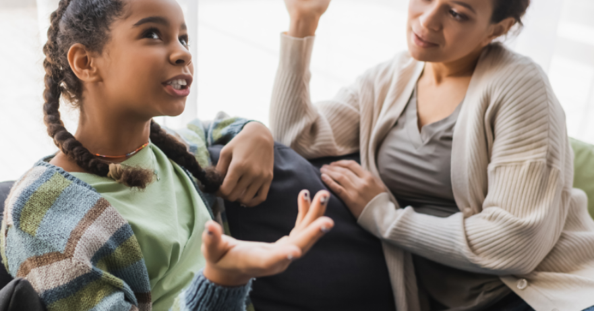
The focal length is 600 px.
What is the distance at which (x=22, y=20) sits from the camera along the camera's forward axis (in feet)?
4.79

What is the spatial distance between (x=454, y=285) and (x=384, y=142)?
0.37 meters

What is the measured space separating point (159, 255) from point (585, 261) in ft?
3.05

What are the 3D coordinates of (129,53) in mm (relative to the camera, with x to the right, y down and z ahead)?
(-261, -158, 934)

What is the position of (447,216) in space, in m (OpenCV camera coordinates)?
(0.35, 0.14, 1.40)

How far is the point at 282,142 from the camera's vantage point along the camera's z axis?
58.3 inches

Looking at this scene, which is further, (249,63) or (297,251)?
(249,63)

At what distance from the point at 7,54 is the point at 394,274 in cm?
107

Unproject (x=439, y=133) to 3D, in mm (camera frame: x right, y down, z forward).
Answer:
(323, -49, 1374)

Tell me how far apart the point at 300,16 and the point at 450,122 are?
427mm

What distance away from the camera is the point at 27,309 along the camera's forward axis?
798 millimetres

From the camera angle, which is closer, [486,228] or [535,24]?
[486,228]

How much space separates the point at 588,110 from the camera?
2582 millimetres

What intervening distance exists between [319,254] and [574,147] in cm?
87

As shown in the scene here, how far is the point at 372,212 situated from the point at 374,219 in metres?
0.02

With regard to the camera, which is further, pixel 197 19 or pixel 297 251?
pixel 197 19

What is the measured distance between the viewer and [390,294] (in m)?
1.36

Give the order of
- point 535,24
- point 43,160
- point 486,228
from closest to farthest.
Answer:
point 43,160, point 486,228, point 535,24

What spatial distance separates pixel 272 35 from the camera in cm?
185

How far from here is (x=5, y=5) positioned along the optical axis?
143 centimetres

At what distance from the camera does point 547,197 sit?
1249 mm

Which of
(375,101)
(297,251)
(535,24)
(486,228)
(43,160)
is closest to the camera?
(297,251)

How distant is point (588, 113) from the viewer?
259cm
